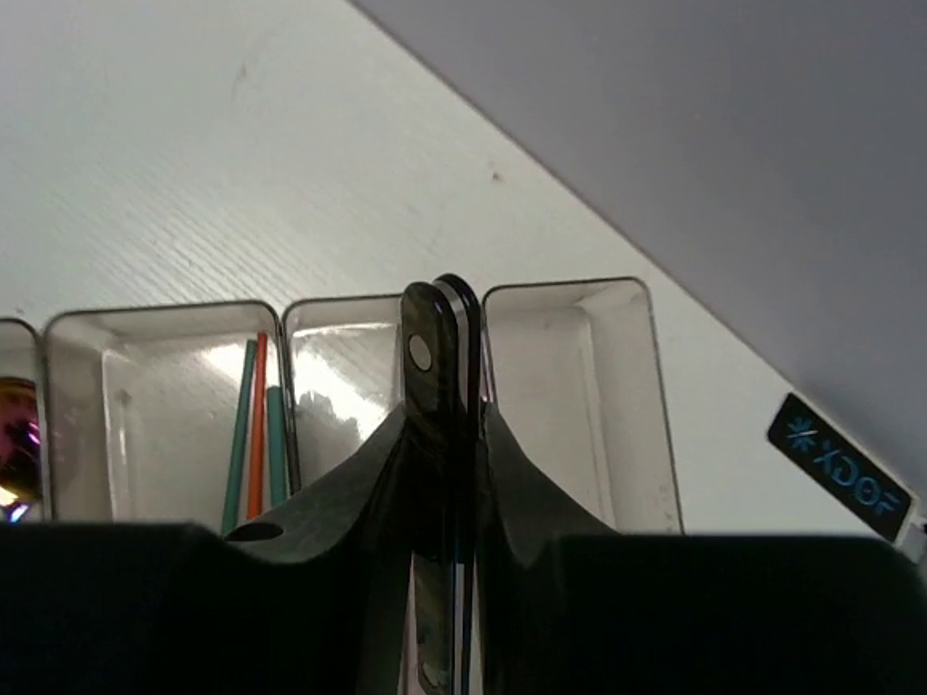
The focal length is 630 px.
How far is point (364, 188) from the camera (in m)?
0.308
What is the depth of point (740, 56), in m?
0.218
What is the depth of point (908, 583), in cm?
3.2
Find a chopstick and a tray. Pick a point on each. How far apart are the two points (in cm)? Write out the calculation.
Chopstick: at (240, 415), depth ≈ 27.9 cm
Tray: at (144, 380), depth ≈ 27.1 cm
Gap across the image ≈ 4.2 cm
Depth gap = 27.9 - 27.1 = 0.8 cm
Distance = √(gap across the image² + depth gap²) = √(4.2² + 0.8²) = 4.3 cm
